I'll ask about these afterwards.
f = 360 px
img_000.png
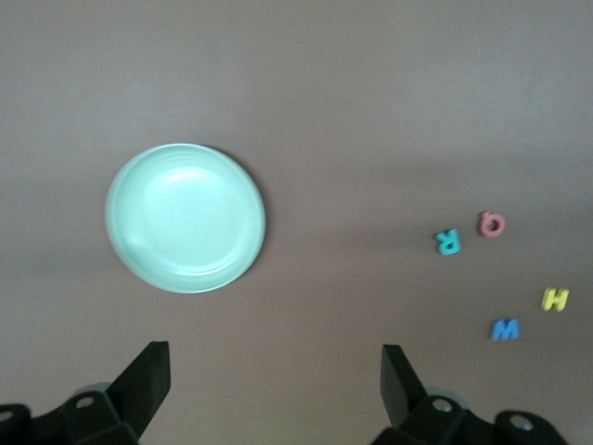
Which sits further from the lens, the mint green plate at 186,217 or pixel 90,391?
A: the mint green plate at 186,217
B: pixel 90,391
A
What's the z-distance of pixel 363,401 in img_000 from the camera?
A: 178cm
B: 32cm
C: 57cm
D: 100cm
C
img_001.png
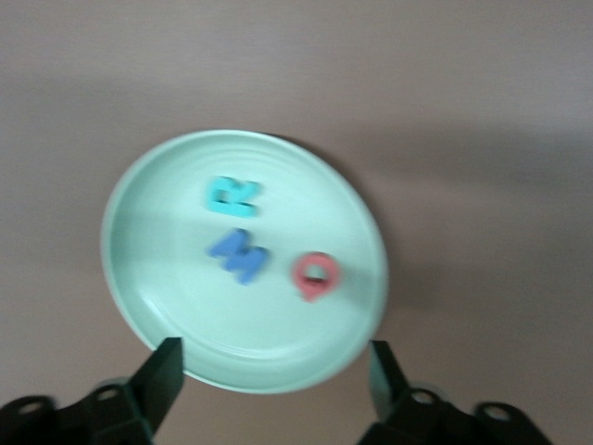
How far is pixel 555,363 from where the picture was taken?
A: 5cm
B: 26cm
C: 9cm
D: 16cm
B
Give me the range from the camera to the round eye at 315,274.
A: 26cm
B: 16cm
A
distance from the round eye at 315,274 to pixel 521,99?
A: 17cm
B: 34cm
A
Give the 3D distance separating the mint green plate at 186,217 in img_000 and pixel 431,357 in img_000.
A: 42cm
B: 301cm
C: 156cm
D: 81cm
A
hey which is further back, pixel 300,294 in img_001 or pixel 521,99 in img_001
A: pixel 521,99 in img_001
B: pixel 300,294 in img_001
B
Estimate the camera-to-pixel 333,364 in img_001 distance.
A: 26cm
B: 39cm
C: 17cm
A
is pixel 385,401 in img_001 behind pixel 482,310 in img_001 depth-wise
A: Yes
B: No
B
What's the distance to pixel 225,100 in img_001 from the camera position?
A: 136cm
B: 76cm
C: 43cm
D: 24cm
D
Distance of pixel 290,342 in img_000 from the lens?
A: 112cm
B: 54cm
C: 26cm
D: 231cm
B
